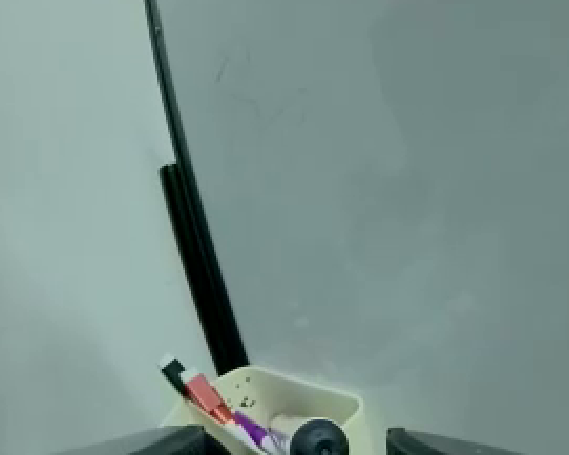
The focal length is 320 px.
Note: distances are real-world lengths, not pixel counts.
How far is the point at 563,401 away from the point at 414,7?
0.133 metres

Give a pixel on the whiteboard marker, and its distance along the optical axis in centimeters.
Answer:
(318,453), 7.0 centimeters

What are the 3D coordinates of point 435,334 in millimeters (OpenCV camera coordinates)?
(54, 38, 102)

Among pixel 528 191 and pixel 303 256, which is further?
pixel 303 256

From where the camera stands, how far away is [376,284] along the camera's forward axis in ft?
0.394

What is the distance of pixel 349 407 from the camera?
0.448 feet

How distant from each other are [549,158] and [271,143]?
0.116 meters

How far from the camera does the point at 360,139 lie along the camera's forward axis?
0.380ft

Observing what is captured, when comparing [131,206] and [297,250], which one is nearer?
[297,250]

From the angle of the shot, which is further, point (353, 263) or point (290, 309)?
point (290, 309)

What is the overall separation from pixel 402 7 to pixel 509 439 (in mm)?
153

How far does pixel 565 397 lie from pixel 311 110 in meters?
0.139

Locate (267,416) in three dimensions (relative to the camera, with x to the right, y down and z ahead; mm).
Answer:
(-13, 134, 201)

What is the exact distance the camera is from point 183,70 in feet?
0.705

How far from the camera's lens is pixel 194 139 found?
0.717 ft

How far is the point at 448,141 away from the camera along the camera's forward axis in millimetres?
91

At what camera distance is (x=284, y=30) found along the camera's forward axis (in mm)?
135

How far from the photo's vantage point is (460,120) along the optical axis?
3.40 inches
